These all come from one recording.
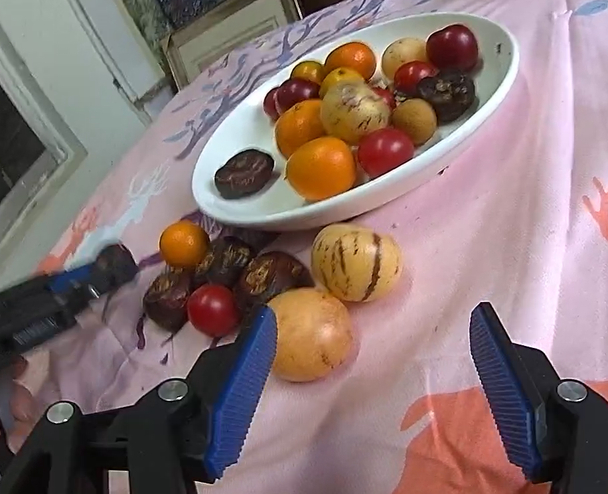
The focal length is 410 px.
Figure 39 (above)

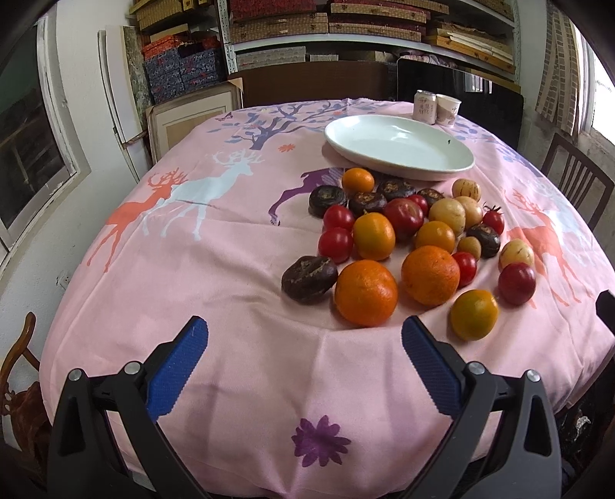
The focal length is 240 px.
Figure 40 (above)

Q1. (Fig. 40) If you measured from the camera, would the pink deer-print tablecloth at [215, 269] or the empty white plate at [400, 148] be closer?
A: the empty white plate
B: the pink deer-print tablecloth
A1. B: the pink deer-print tablecloth

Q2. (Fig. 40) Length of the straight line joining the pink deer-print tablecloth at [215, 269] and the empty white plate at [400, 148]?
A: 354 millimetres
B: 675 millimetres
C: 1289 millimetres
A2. A: 354 millimetres

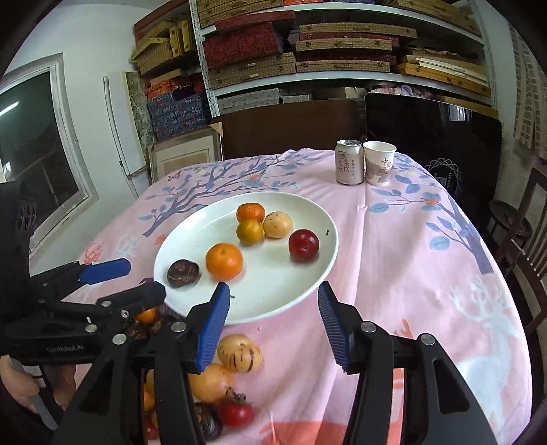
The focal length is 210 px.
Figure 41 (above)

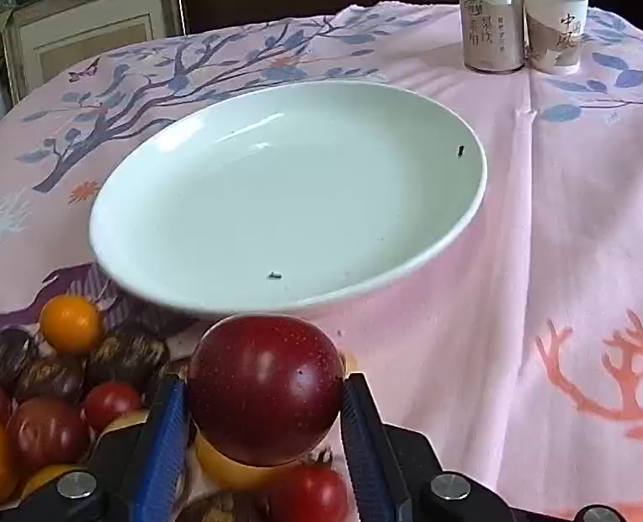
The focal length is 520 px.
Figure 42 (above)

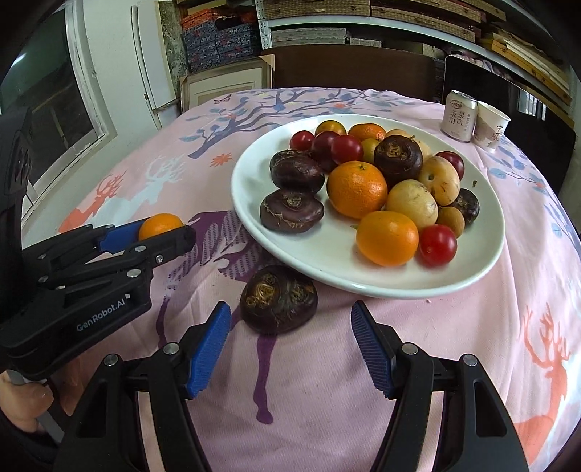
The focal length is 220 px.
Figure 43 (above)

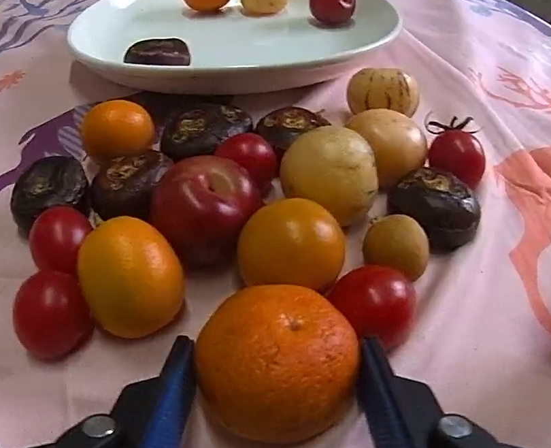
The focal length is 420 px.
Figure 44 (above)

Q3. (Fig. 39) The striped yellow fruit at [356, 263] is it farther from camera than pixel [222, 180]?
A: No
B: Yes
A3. A: No

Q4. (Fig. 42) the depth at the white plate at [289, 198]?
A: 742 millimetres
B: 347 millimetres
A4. B: 347 millimetres

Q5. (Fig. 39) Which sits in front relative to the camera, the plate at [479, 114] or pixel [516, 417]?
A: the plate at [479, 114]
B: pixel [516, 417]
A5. B: pixel [516, 417]

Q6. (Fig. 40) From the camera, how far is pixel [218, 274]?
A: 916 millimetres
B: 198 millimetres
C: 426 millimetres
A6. B: 198 millimetres

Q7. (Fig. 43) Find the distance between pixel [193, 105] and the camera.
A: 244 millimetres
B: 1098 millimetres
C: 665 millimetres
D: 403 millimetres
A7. B: 1098 millimetres

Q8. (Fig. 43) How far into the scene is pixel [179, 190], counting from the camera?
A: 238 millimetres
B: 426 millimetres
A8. A: 238 millimetres

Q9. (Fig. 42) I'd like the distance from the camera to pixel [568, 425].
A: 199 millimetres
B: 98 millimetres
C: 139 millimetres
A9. A: 199 millimetres

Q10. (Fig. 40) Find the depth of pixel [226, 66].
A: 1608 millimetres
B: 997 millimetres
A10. B: 997 millimetres

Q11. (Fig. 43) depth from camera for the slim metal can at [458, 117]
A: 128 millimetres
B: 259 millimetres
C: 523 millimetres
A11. B: 259 millimetres

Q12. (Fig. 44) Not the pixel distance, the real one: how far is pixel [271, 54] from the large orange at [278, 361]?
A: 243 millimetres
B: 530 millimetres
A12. A: 243 millimetres

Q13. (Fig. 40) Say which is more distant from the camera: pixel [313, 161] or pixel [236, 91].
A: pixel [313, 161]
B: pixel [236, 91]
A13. B: pixel [236, 91]

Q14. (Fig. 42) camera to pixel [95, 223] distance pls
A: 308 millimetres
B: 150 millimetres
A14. A: 308 millimetres

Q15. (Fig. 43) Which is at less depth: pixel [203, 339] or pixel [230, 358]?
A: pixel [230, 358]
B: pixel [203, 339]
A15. B: pixel [203, 339]

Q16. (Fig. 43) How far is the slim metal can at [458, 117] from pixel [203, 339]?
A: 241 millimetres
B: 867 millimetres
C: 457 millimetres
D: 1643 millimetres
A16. C: 457 millimetres

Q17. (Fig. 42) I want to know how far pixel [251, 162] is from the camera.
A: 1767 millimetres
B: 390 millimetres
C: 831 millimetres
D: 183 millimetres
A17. B: 390 millimetres

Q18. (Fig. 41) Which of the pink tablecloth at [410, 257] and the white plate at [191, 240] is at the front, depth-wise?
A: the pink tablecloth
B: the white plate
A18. A: the pink tablecloth

